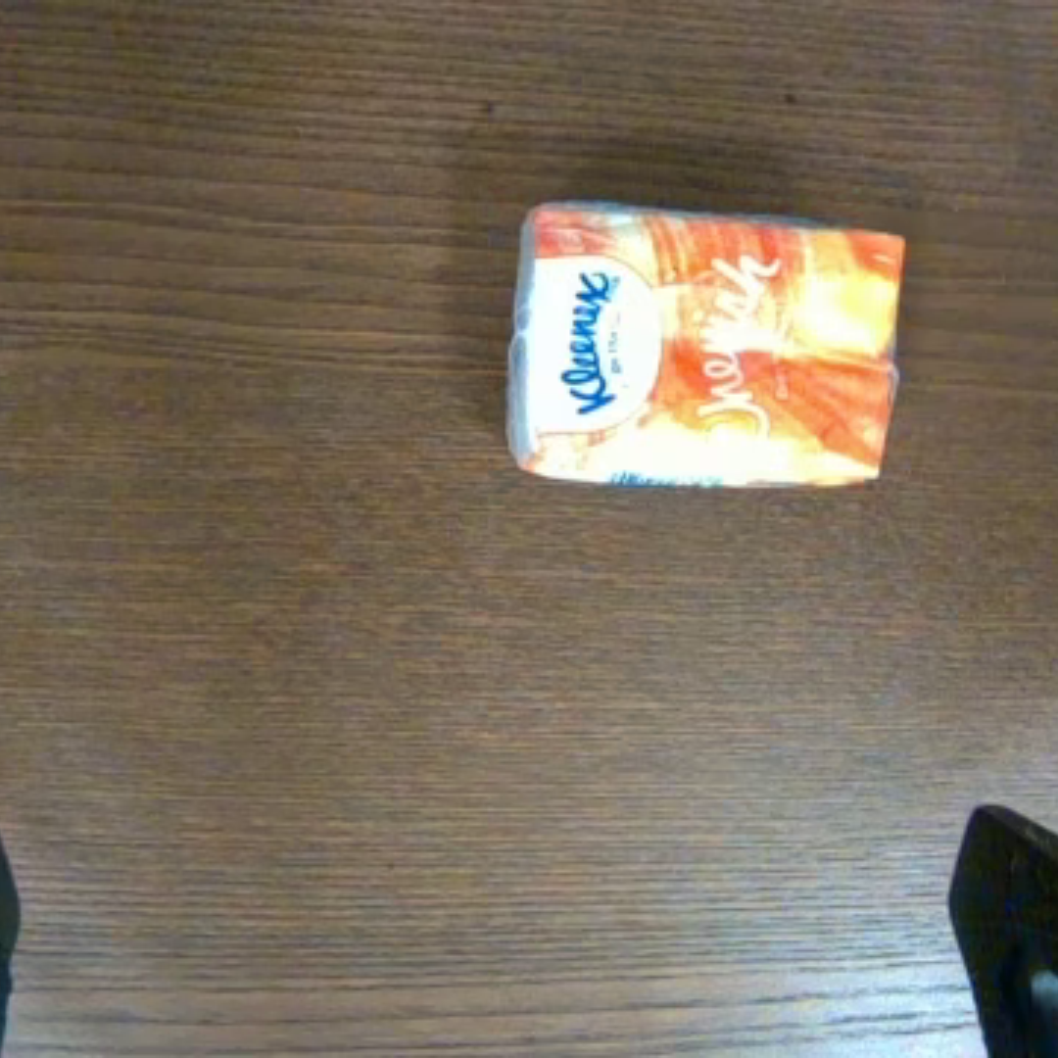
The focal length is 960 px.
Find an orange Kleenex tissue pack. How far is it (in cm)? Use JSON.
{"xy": [700, 362], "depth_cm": 18.8}
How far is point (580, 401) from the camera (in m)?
0.189
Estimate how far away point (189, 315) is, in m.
0.206
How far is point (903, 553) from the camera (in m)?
0.220
